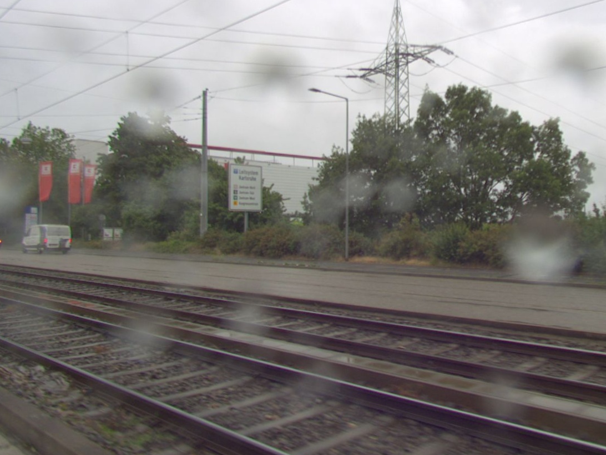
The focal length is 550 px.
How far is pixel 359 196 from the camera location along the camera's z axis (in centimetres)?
3615

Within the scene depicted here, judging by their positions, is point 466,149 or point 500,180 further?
point 466,149

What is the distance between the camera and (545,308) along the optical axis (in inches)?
444

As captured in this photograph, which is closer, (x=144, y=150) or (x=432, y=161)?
(x=432, y=161)

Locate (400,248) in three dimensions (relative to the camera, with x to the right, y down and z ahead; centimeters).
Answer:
(484, 102, 2705)

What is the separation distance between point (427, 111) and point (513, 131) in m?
5.52

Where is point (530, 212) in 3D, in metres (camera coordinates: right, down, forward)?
(14.82, -0.95, 34.53)

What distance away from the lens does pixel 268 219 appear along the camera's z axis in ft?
156

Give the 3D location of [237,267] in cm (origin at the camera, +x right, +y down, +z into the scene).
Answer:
(-346, 211, 3109)

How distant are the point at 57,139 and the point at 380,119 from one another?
5503cm

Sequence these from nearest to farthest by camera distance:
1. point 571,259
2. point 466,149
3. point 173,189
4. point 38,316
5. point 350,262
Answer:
point 38,316 → point 571,259 → point 350,262 → point 466,149 → point 173,189

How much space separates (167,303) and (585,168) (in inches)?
1118

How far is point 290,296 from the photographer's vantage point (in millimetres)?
13935

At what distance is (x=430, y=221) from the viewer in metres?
33.7

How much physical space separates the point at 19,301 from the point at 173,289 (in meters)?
3.58

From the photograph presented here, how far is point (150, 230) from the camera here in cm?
4855

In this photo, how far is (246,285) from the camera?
17.4 m

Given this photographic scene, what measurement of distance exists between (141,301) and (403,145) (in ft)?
89.0

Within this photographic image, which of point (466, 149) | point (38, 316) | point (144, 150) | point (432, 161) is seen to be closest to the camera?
point (38, 316)

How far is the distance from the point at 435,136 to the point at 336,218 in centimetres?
833

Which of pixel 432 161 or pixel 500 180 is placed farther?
pixel 432 161

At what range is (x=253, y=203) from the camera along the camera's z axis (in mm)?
37701

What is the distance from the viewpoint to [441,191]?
101 ft
